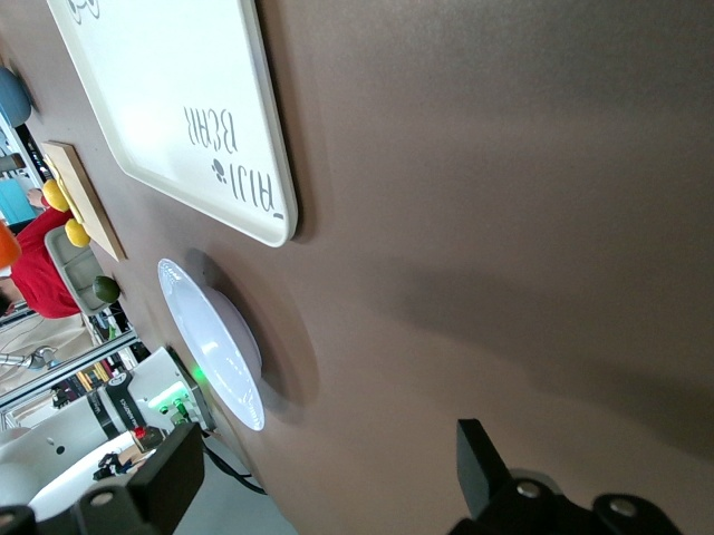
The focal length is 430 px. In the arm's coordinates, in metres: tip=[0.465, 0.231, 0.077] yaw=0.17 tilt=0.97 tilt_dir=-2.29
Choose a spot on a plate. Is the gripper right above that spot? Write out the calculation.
Plate: at (212, 344)
Going straight down, the gripper lands at: (460, 326)
Gap right in the picture ~ -0.329 m
Gap up in the picture ~ -0.264 m
Picture right, in the arm's axes = (cos(yaw), sin(yaw)) = (cos(0.17), sin(0.17)) = (0.986, 0.169)
Picture up, in the arm's axes = (-sin(yaw), cos(yaw)) = (-0.169, 0.986)
Move = gap right * picture right + gap up * picture up = -0.329 * (0.986, 0.169) + (-0.264) * (-0.169, 0.986) = (-0.280, -0.316) m
New position = tip + move = (0.465, 0.231) + (-0.280, -0.316) = (0.185, -0.085) m
Distance to move = sqrt((-0.280)**2 + (-0.316)**2) = 0.422 m
Lined up (within 0.02 m)? 0.422 >= 0.02, so no
